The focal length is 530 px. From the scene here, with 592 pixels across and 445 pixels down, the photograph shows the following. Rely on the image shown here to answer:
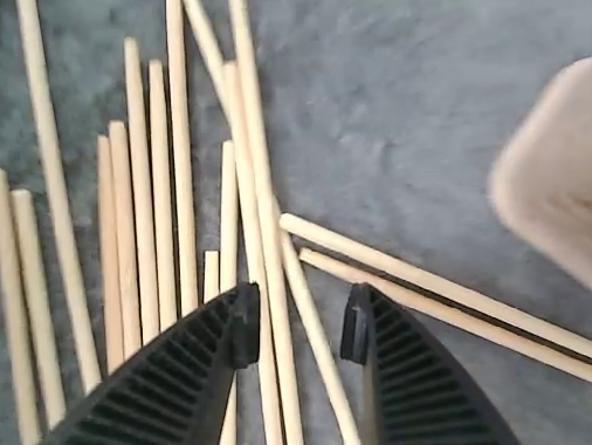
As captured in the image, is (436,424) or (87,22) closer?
(436,424)

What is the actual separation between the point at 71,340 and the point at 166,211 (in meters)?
0.054

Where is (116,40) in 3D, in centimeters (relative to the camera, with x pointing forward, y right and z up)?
(18.6, -6.3, 6.4)

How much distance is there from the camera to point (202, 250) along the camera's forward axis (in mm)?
184

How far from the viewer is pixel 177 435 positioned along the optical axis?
8.5cm

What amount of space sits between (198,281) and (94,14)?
0.329 ft

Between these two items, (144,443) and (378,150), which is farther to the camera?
(378,150)

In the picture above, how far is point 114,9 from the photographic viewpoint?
0.611 feet

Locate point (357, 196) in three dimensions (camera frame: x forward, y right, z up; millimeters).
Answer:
(186, 22, 9)

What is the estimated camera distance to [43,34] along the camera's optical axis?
0.608 feet

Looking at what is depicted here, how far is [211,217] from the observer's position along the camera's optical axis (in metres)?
0.184

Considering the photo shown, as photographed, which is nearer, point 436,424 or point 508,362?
point 436,424

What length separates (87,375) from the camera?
0.178 metres

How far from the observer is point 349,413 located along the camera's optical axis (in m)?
0.178

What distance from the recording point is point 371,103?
18.7 centimetres

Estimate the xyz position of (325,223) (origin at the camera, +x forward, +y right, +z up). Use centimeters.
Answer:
(18.5, 1.1, 0.0)

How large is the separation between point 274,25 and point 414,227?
0.287 feet

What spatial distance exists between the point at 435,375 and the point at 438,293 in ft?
0.286

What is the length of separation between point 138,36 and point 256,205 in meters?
0.073

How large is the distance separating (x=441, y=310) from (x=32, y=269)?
0.140m

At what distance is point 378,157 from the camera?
18.7 cm
